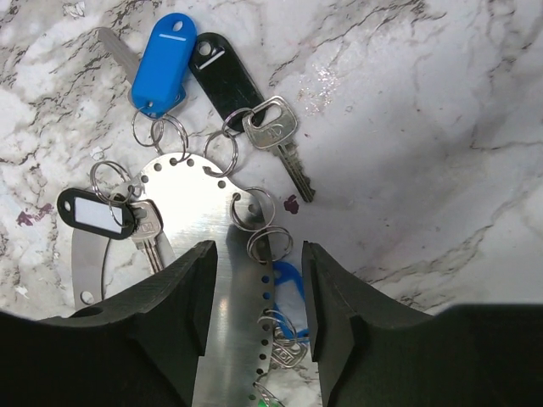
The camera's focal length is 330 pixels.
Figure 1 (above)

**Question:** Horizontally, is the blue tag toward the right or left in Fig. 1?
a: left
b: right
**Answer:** a

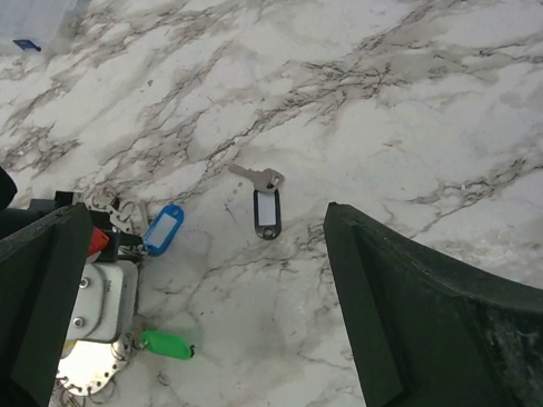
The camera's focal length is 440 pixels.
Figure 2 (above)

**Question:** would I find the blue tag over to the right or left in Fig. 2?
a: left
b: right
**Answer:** a

